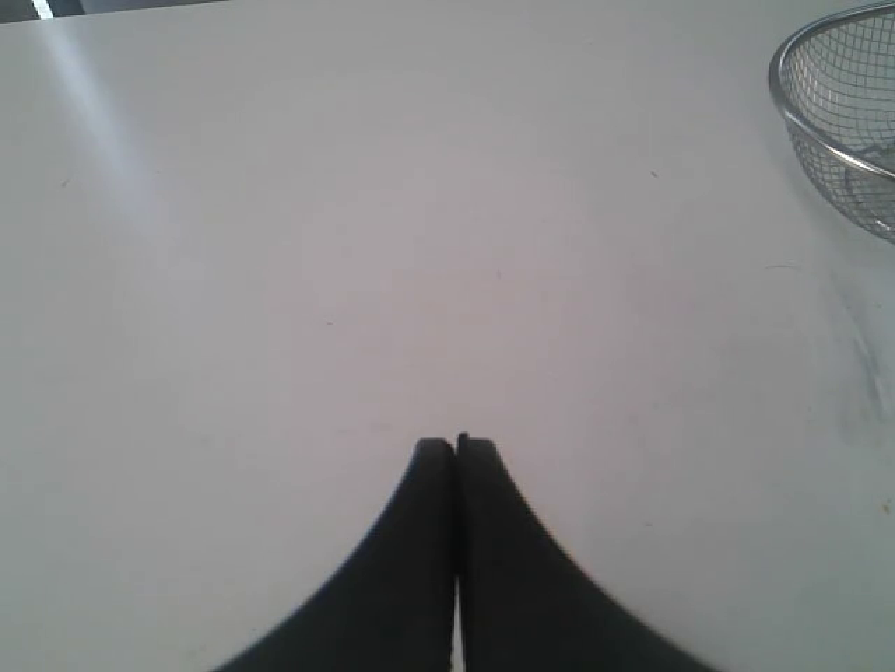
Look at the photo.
The sideways correction needed to align the end effector with the basket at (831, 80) is 22.1 centimetres right.
